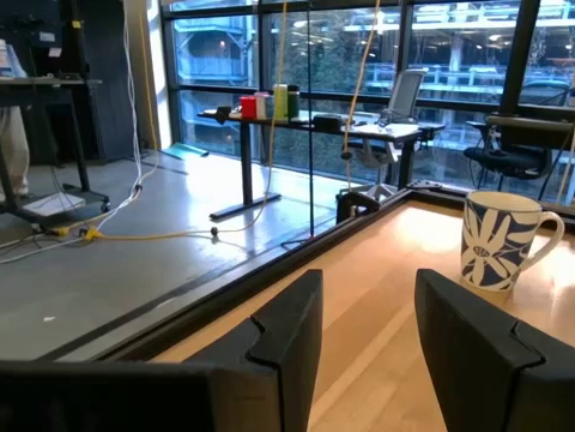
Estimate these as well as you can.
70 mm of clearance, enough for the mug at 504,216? No.
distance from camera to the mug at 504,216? 435 mm.
